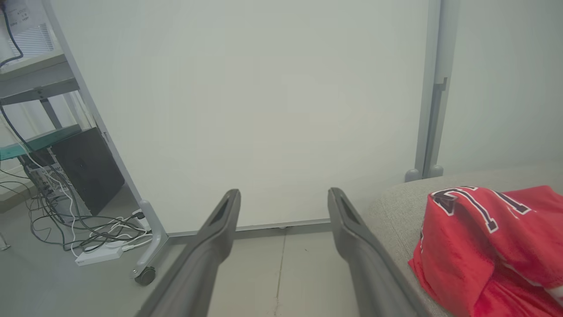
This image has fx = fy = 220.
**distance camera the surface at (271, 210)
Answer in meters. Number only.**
0.803

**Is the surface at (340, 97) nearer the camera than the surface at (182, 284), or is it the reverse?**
surface at (182, 284)

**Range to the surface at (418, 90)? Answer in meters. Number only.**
0.596

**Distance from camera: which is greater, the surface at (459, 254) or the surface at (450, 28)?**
surface at (450, 28)

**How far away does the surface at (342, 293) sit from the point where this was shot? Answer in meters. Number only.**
0.619

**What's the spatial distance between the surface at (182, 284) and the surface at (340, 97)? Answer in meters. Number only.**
0.641

